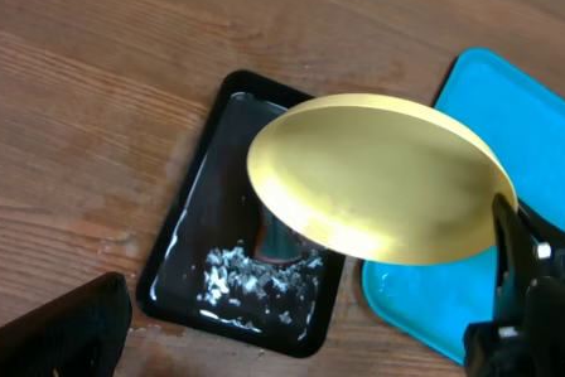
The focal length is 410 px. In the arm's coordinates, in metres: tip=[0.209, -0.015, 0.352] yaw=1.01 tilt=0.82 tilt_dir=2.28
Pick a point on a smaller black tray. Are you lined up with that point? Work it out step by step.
Smaller black tray: pixel (197, 196)
Where the gripper would land if it went straight down: (221, 287)
Gap right in the image ≈ -0.033 m
Gap up in the image ≈ 0.094 m
Image right, in the arm's axes = (cos(yaw), sin(yaw)) = (cos(1.01), sin(1.01)) = (0.532, 0.847)
Image up, in the arm's axes = (-sin(yaw), cos(yaw)) = (-0.847, 0.532)
Move = gap right * image right + gap up * image up = -0.033 * (0.532, 0.847) + 0.094 * (-0.847, 0.532) = (-0.097, 0.022) m
New position = tip + move = (0.209, -0.015) + (-0.097, 0.022) = (0.112, 0.007) m
Length of the move = sqrt((-0.097)^2 + 0.022^2) = 0.099 m
Lined up (within 0.02 m)? 0.099 >= 0.02, so no
